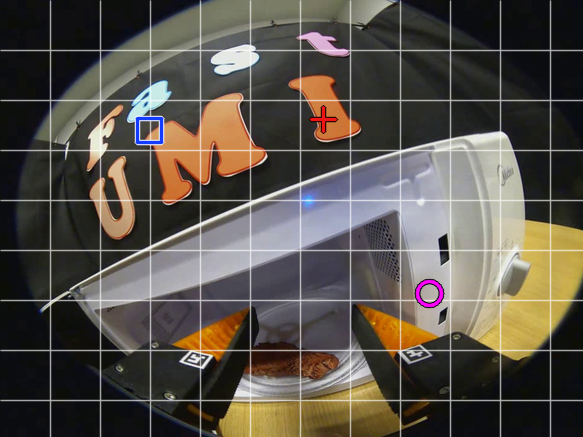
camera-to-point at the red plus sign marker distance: 49.3 centimeters
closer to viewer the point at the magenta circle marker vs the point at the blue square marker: the point at the magenta circle marker
